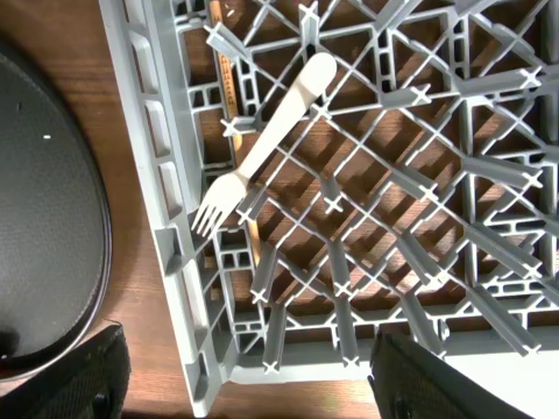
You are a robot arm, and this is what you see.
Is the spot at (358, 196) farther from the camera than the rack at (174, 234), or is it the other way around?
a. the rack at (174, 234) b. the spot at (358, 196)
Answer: b. the spot at (358, 196)
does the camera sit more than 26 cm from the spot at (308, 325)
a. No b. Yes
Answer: b. Yes
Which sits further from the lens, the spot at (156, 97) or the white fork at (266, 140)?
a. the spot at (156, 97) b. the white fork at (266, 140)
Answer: b. the white fork at (266, 140)
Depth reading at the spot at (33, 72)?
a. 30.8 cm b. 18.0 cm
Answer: a. 30.8 cm
